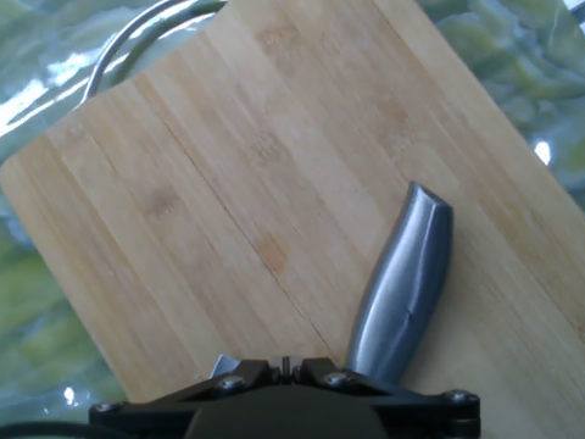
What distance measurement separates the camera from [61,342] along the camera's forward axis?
32.8 cm

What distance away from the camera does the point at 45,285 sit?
33.3 cm

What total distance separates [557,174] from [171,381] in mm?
226

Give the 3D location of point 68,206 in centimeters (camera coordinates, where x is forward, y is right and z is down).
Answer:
(31.3, -12.7, -0.7)

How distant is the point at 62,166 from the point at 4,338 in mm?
112

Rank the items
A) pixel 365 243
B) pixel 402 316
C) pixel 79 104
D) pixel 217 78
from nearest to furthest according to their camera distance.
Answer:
pixel 402 316 < pixel 365 243 < pixel 217 78 < pixel 79 104

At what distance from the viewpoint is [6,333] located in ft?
1.101

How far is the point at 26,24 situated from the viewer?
35.1cm

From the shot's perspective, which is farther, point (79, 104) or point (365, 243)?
point (79, 104)

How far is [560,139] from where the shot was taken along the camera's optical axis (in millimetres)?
280

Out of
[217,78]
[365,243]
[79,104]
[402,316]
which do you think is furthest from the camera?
[79,104]

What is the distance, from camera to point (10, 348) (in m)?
0.334

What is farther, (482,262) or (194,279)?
(194,279)

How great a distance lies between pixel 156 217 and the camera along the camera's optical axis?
302 millimetres

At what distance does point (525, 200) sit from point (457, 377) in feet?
0.297

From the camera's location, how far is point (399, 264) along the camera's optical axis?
251mm

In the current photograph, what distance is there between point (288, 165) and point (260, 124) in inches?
1.07

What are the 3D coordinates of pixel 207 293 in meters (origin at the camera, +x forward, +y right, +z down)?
(0.292, -0.045, 0.039)

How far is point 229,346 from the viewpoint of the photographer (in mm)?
287

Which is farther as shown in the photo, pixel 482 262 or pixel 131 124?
pixel 131 124

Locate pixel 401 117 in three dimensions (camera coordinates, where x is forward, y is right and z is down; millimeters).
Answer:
(280, 56, -52)

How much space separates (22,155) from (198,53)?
4.68 inches

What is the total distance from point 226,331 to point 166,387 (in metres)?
0.044
